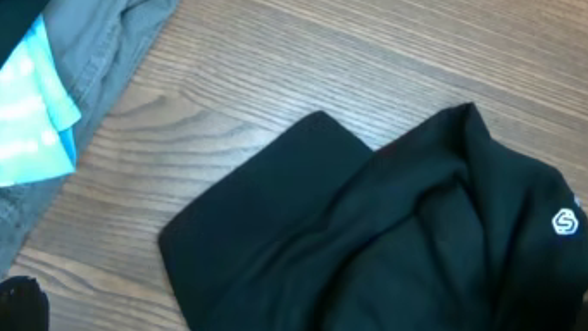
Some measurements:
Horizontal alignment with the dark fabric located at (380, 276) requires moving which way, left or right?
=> right
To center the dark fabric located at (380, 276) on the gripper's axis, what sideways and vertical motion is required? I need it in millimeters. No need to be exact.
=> 44 to the right / 197 down
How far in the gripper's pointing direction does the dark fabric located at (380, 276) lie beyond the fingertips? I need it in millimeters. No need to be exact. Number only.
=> 223
